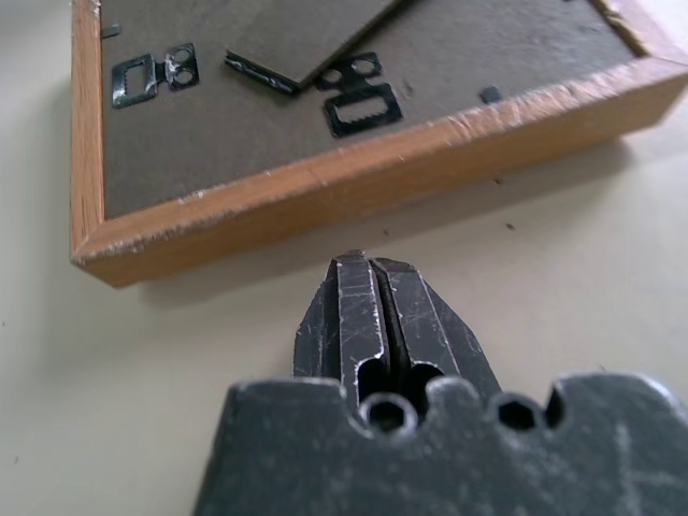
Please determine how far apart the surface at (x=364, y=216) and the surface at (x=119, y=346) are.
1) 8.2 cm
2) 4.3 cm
1
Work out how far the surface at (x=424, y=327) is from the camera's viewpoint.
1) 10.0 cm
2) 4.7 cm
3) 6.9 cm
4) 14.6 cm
3
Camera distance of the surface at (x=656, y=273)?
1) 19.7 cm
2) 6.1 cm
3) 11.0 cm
3
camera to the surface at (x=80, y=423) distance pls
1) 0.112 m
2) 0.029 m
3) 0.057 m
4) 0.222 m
1
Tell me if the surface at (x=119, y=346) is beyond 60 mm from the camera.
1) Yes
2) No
1
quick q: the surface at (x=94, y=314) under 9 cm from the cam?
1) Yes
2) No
2
